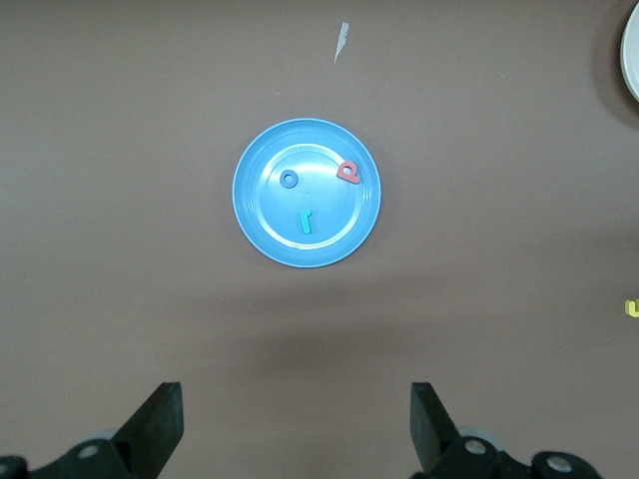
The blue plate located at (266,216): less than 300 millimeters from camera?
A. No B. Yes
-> A.
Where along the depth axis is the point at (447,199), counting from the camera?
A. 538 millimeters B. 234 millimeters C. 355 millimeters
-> A.
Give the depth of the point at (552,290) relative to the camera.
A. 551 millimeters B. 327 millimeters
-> A.
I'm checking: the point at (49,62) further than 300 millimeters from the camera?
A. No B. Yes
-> B.
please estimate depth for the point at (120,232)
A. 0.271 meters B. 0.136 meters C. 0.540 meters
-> C.
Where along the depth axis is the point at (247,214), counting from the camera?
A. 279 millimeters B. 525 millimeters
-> B.
